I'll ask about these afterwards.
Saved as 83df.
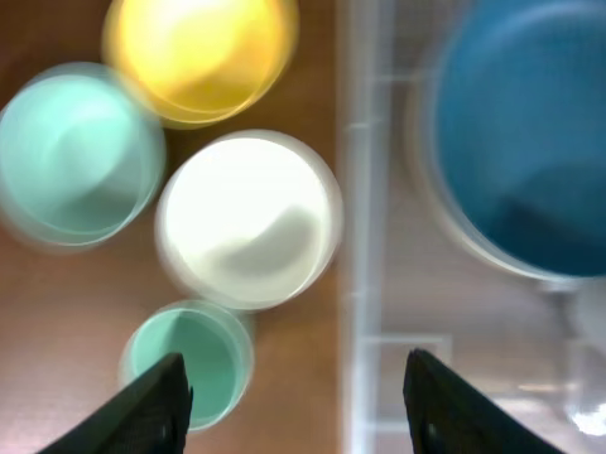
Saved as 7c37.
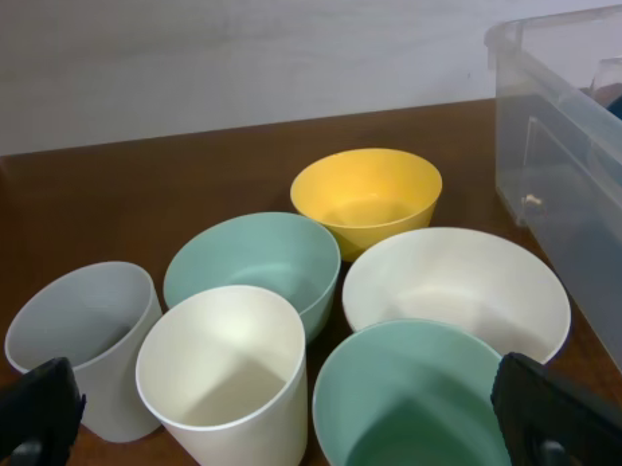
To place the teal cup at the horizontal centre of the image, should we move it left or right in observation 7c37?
left

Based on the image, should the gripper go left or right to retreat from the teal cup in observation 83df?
right

